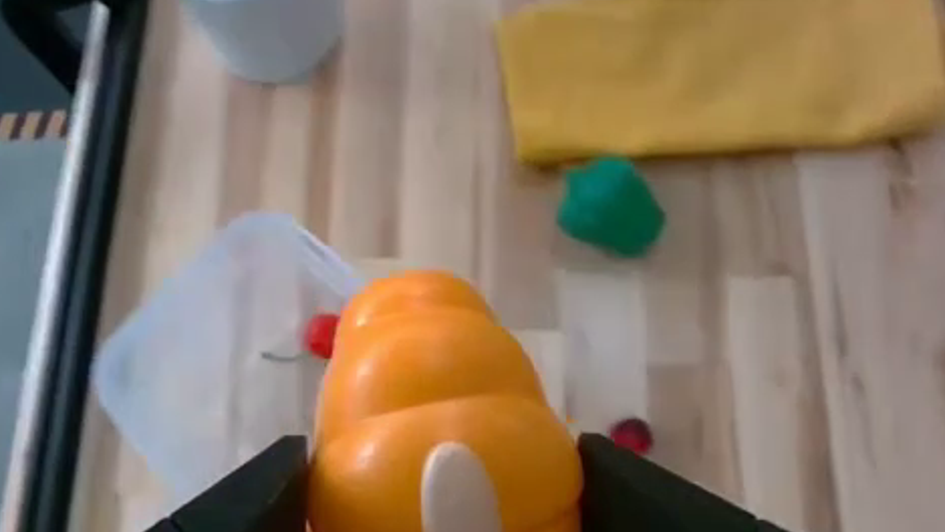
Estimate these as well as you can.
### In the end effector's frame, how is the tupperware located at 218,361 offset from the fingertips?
left by 0.113 meters / down by 0.078 meters / forward by 0.262 meters

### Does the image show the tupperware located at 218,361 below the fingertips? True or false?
false

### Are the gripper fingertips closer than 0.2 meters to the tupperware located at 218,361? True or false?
false

